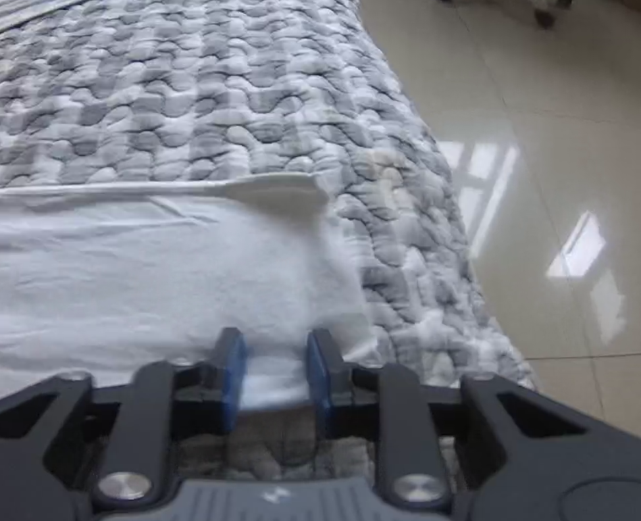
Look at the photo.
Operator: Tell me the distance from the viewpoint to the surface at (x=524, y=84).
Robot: 105.2 centimeters.
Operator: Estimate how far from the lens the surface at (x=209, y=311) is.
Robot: 16.9 centimeters.
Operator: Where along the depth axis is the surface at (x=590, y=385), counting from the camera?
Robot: 58.4 centimeters.
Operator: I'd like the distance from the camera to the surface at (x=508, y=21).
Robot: 128.4 centimeters.
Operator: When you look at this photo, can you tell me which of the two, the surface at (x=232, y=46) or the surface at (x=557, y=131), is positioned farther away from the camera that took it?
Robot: The surface at (x=557, y=131).
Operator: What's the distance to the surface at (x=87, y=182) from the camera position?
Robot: 21.1 centimeters.
